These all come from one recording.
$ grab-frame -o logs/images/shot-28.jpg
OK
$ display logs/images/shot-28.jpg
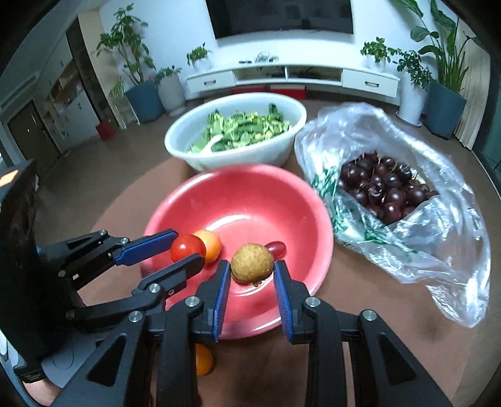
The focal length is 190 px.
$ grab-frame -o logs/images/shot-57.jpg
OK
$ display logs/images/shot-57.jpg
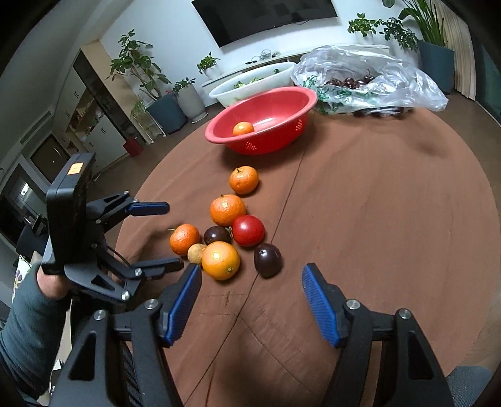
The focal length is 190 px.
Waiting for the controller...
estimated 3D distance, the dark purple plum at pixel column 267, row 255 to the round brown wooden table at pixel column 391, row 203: 136 mm
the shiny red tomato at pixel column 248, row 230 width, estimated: 31 mm
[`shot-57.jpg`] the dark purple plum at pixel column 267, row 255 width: 24 mm
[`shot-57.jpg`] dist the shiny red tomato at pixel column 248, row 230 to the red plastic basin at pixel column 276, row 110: 280 mm
